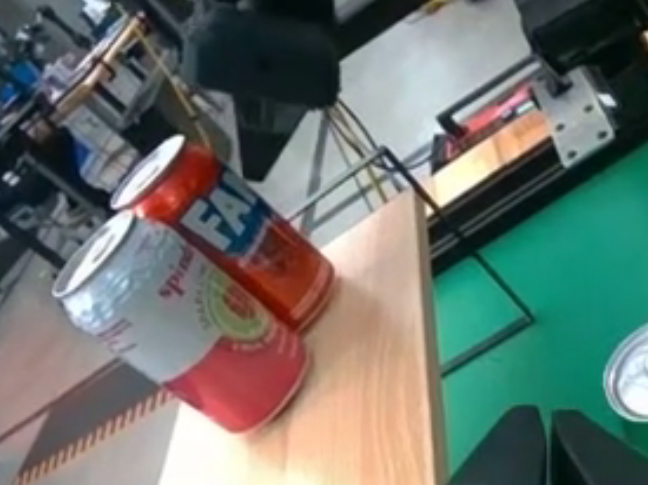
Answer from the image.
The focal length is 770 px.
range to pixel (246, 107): 0.40 m
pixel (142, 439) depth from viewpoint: 2.92 m
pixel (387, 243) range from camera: 0.47 m
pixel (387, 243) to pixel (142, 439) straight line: 2.65 m
